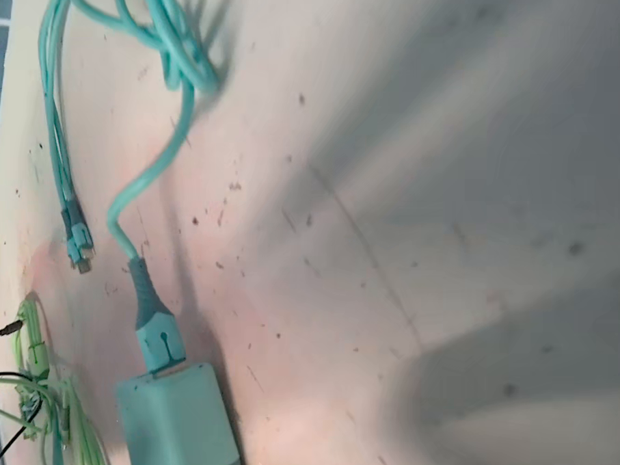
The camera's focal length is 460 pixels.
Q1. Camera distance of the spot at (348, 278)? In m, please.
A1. 0.119 meters

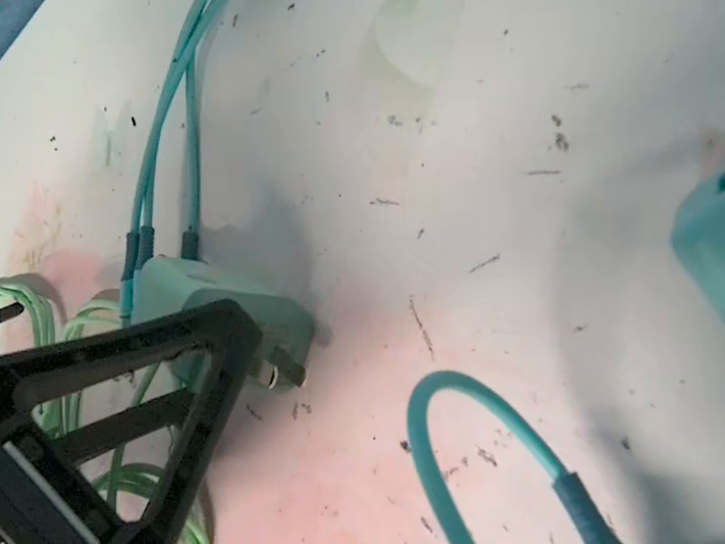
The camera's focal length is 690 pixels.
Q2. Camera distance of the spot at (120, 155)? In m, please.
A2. 0.329 meters

